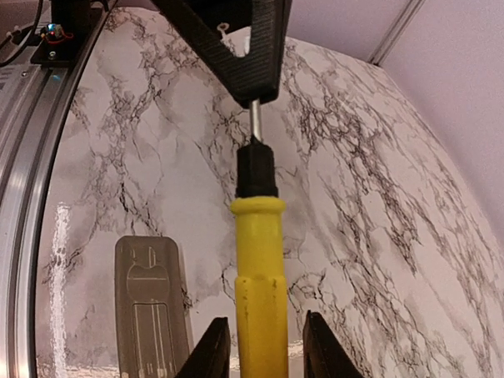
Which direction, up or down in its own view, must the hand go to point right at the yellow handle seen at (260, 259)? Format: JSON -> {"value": "up"}
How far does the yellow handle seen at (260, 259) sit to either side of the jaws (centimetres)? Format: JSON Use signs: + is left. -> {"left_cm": 0.2}
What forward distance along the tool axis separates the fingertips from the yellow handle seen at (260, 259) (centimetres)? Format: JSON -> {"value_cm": 0.6}
